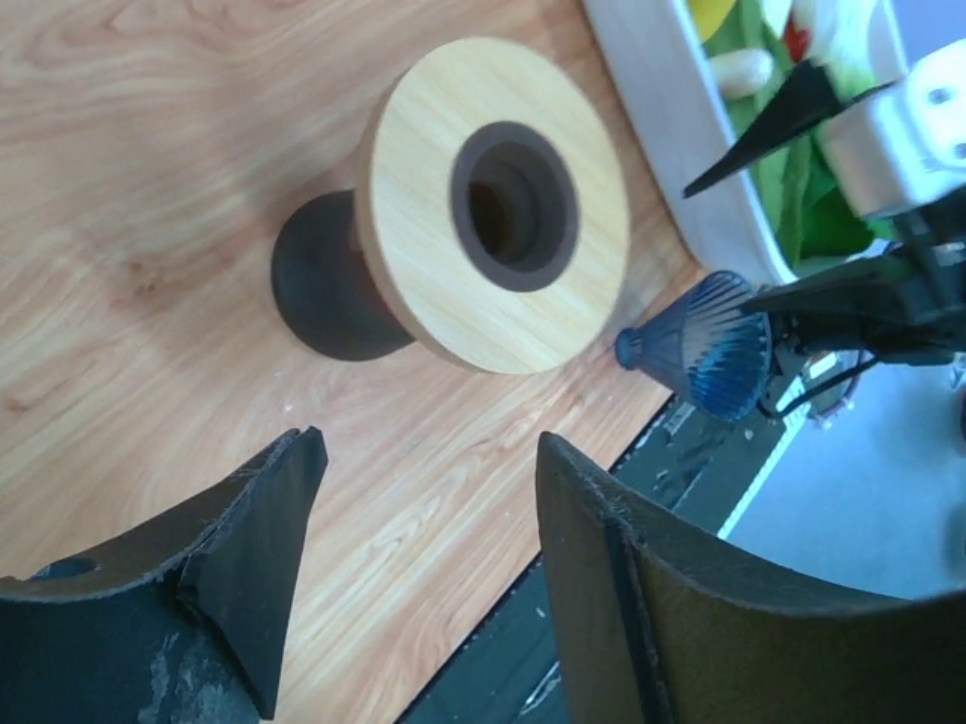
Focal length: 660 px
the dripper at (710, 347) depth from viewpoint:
44 cm
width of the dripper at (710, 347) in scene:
9 cm
